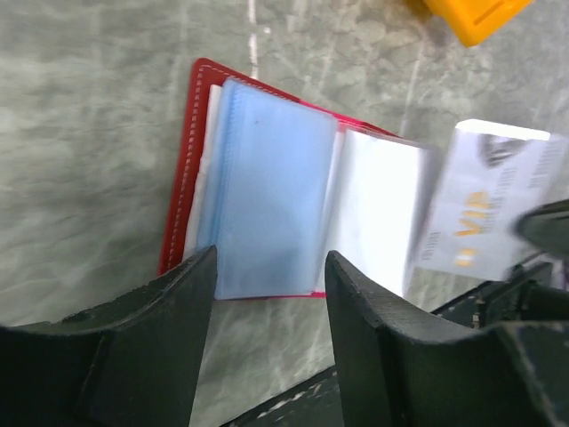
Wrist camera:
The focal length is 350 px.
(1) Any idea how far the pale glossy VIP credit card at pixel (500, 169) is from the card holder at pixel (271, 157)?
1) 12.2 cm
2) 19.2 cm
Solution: 1
